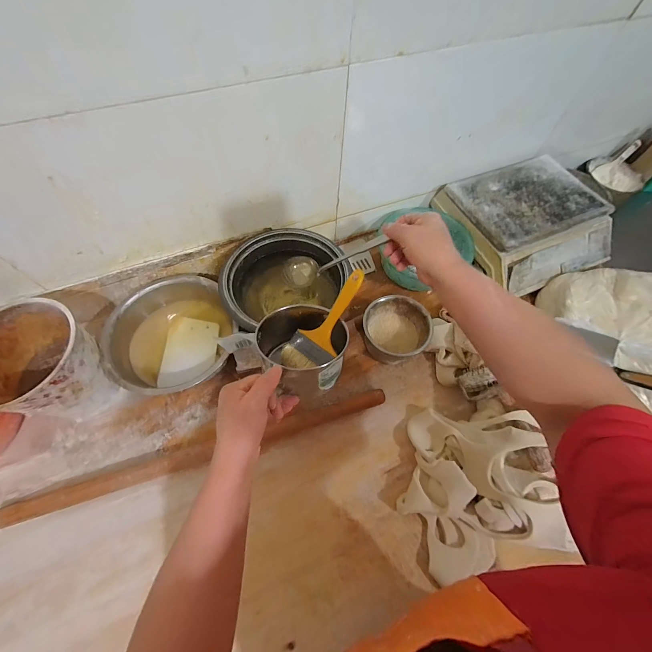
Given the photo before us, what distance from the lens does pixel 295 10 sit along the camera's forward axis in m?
0.379

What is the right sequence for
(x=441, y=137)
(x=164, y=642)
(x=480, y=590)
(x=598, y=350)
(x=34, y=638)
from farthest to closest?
(x=441, y=137) → (x=598, y=350) → (x=34, y=638) → (x=480, y=590) → (x=164, y=642)

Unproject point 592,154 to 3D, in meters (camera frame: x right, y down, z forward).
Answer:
(0.746, -0.481, 0.836)

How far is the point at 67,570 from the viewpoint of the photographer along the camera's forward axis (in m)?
0.463

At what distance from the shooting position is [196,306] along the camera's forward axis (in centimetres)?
63.3

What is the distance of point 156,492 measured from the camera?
51.4 centimetres

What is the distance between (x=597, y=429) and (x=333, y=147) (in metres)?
0.555

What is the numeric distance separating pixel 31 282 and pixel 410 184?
814 mm

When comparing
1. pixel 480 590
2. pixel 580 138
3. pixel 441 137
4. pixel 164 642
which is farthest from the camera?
pixel 580 138

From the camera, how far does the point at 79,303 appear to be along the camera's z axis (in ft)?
1.983

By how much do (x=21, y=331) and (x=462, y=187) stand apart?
930 millimetres

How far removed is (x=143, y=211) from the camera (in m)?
0.507

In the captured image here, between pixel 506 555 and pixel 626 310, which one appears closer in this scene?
pixel 506 555

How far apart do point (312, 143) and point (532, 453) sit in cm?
61.5

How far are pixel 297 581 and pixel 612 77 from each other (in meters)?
1.318

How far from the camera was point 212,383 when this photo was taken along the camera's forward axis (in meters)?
0.598

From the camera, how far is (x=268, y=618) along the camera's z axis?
0.443m

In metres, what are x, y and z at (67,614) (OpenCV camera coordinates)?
(-0.386, 0.430, 0.445)

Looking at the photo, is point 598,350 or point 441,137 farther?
point 441,137

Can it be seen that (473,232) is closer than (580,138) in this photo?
Yes

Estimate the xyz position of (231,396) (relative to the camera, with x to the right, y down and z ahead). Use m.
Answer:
(-0.111, 0.082, 0.349)

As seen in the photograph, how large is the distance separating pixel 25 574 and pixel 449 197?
3.481ft

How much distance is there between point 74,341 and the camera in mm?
459
